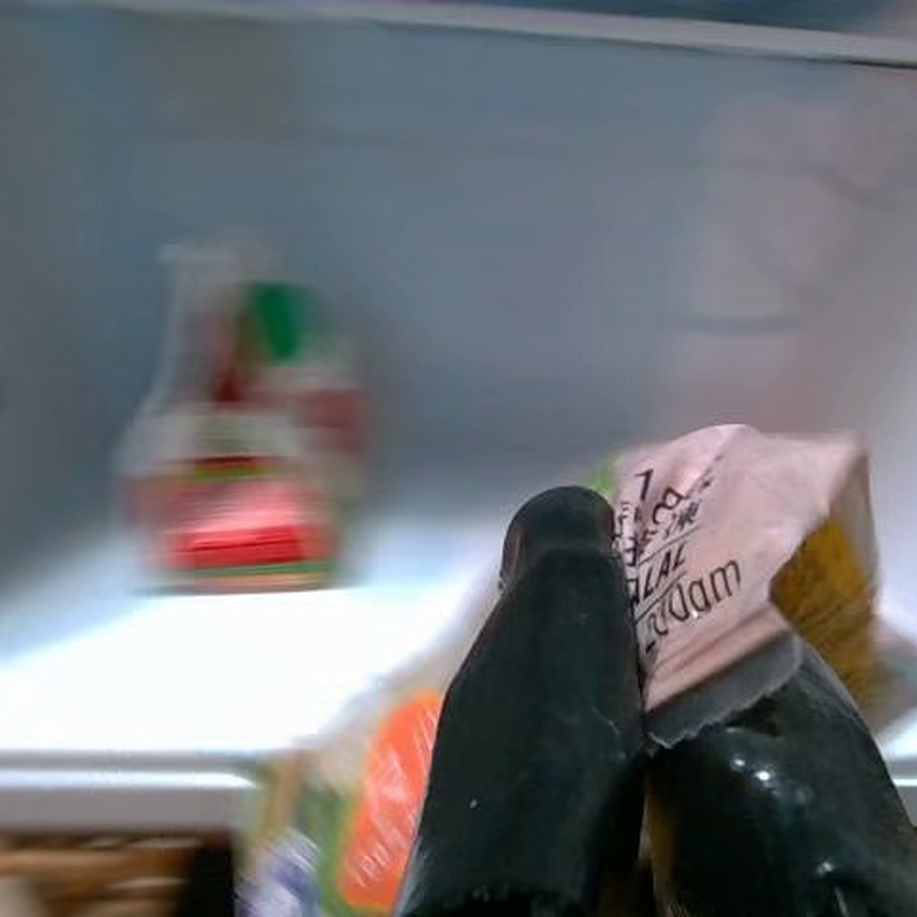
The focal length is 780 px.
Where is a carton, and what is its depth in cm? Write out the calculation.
Position in the image: (237, 449)
Endpoints: (213, 593), (284, 282)
Size in the image = sqrt((284 - 213)^2 + (593 - 282)^2) = 319 px
True size: about 11.5 cm
Distance = focal length * true size / size in the image = 780 * 11.5 / 319 = 28.1 cm
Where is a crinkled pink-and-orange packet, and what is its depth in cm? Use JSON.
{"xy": [738, 551], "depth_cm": 6.8}
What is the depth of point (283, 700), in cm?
24.4
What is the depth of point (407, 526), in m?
0.32
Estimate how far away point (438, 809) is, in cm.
5.8
